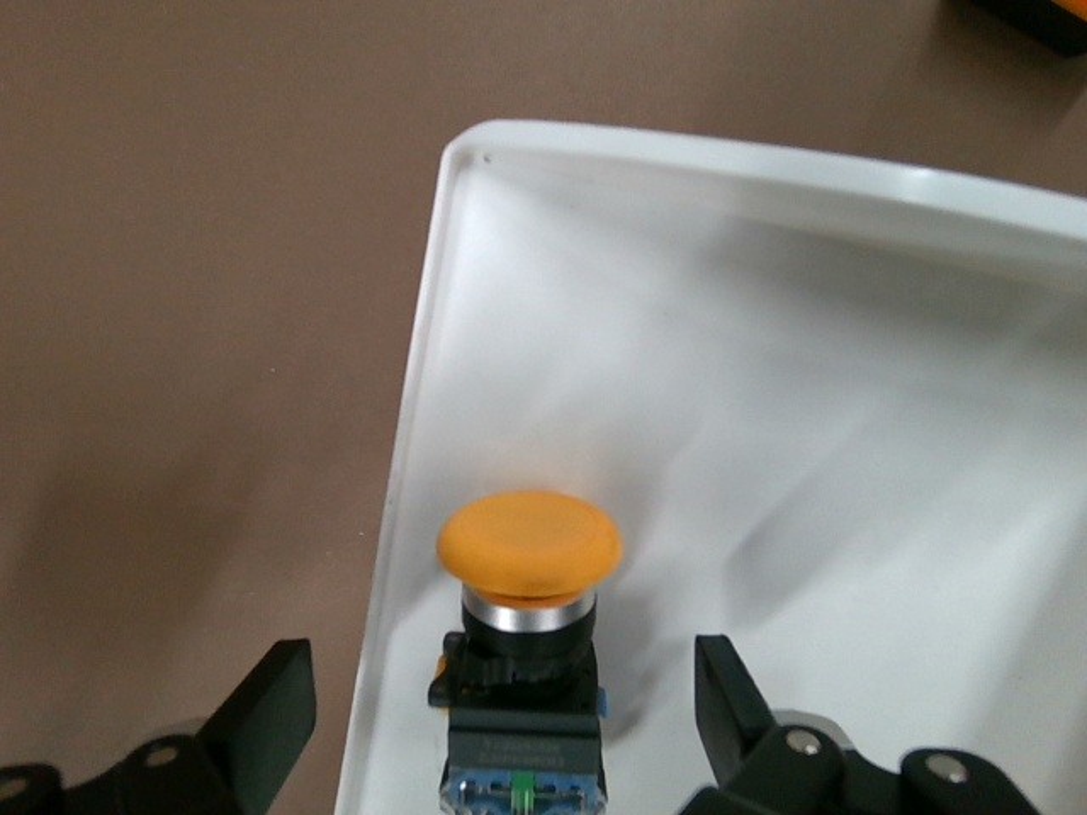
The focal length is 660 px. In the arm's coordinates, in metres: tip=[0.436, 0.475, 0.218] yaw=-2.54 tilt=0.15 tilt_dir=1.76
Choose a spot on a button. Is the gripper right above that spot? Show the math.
Button: at (529, 598)
Where the gripper would land: (504, 649)
Gap right in the picture: about 0.007 m
Gap up in the picture: about 0.018 m
Picture right, in the arm's axes = (cos(yaw), sin(yaw)) = (cos(-2.54), sin(-2.54)) = (-0.824, -0.566)
Picture up, in the arm's axes = (-sin(yaw), cos(yaw)) = (0.566, -0.824)
Move = gap right * picture right + gap up * picture up = 0.007 * (-0.824, -0.566) + 0.018 * (0.566, -0.824) = (0.004, -0.019) m
Goal = tip + move = (0.436, 0.475) + (0.004, -0.019) = (0.440, 0.456) m
Length of the move = sqrt(0.004^2 + (-0.019)^2) = 0.019 m
Lined up (within 0.02 m)? 0.019 < 0.02, so yes
